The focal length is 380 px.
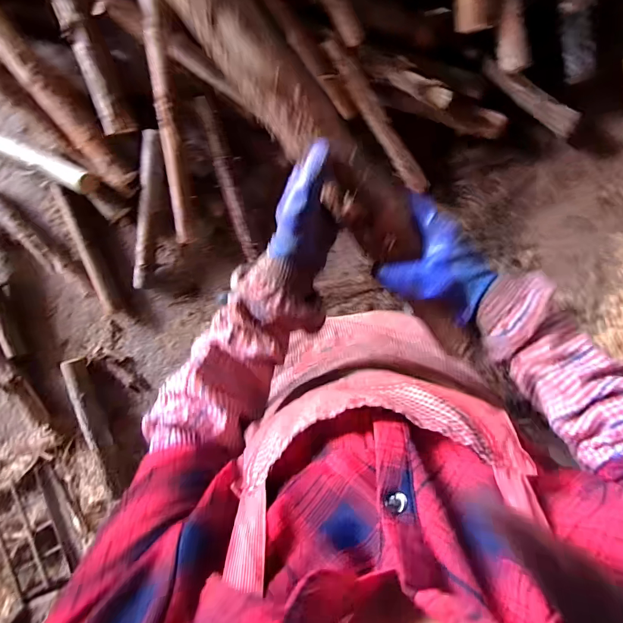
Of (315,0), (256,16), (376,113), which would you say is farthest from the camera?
(376,113)

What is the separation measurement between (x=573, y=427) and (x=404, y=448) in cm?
21.7

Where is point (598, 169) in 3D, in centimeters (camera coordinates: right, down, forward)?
(92.7, -46.0, 123.8)

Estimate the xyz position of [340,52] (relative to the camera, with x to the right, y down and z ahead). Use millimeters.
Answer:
(82, -736, 1086)

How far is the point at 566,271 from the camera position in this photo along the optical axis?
1327mm

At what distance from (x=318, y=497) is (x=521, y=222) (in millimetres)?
1336

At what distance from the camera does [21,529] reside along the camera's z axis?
1633 mm

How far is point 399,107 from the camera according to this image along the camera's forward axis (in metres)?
1.170

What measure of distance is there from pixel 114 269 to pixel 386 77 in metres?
1.074

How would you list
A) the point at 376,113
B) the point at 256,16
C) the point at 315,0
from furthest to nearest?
the point at 376,113 → the point at 315,0 → the point at 256,16

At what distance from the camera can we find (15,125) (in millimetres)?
1280

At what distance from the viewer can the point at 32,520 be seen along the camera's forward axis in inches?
64.02

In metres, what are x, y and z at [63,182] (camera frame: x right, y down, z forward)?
(-0.763, -0.398, 1.177)

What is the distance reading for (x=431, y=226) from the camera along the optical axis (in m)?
0.411

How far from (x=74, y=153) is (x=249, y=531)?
4.324 ft

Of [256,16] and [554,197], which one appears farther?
[554,197]

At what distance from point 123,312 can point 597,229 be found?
167.1 cm

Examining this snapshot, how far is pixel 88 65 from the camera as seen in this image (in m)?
1.080

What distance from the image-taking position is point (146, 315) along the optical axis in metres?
1.412

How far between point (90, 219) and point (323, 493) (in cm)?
140.6

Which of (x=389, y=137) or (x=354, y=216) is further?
(x=389, y=137)

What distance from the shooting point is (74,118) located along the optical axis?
118.6 cm

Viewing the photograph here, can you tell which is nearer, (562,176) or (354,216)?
(354,216)
